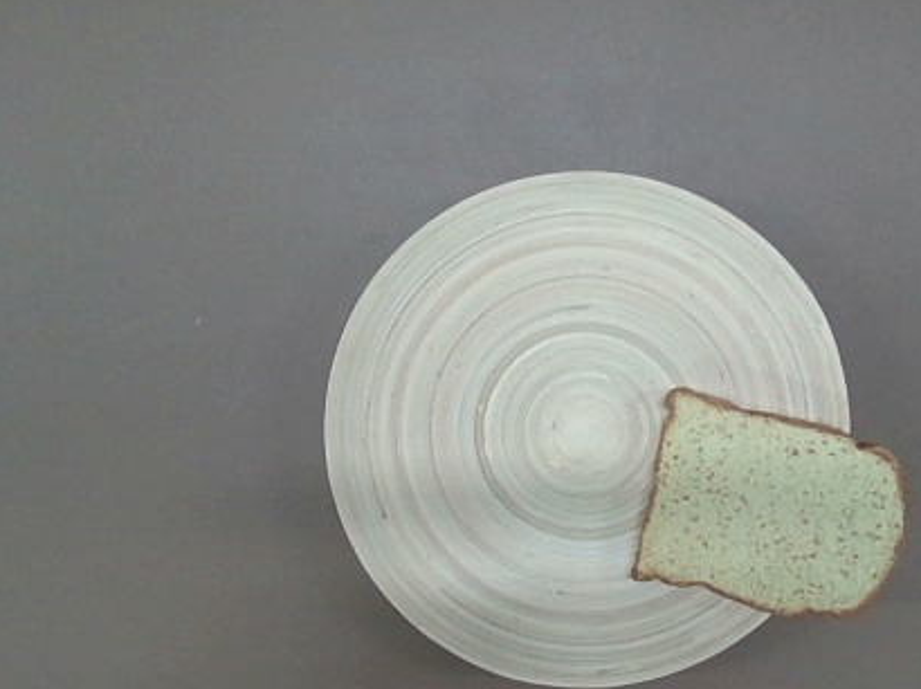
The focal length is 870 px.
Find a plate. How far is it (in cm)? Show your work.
Position in the image: (504, 443)
Opposite edges: (469, 663), (679, 189)
Apparent span = sqrt((679 - 469)**2 + (663 - 189)**2) = 518 px
Physical span ~ 29.9 cm
Depth = focal length * physical span / apparent span = 870 * 29.9 / 518 = 50.2 cm
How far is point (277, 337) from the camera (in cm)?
52.7
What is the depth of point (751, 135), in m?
0.51
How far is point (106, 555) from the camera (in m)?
0.55
